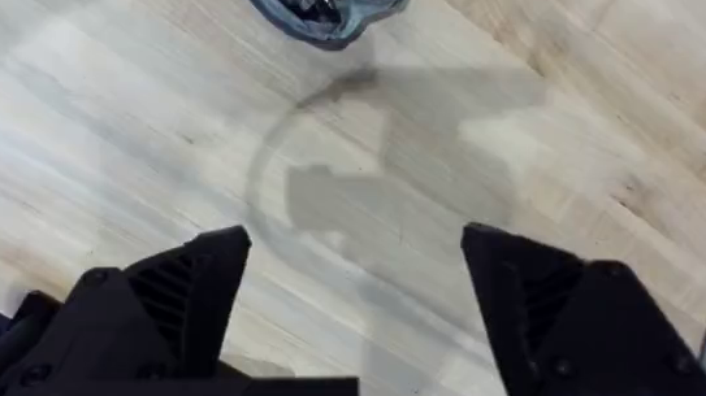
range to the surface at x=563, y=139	41.0 centimetres.
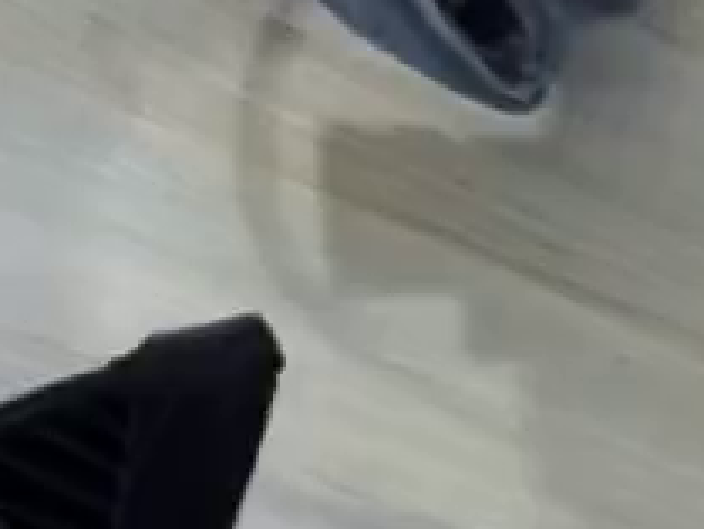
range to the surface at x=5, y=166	41.3 centimetres.
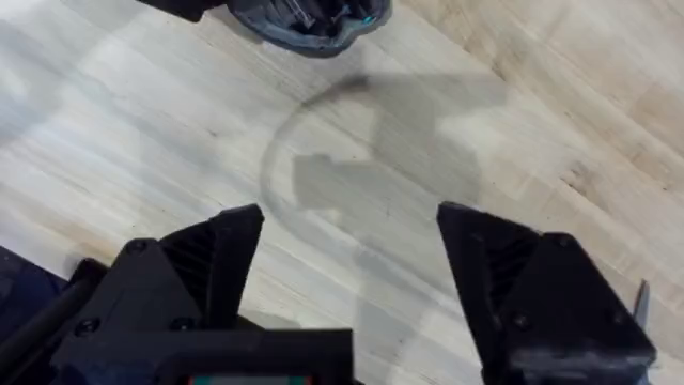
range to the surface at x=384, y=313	46.2 centimetres.
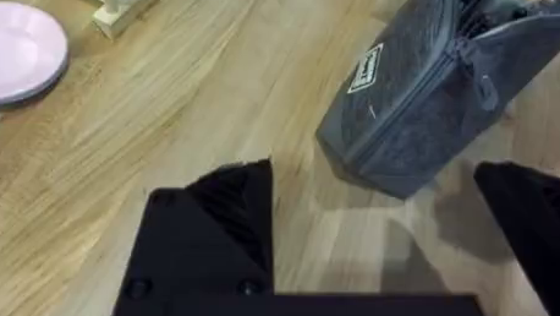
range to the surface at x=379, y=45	29.4 centimetres.
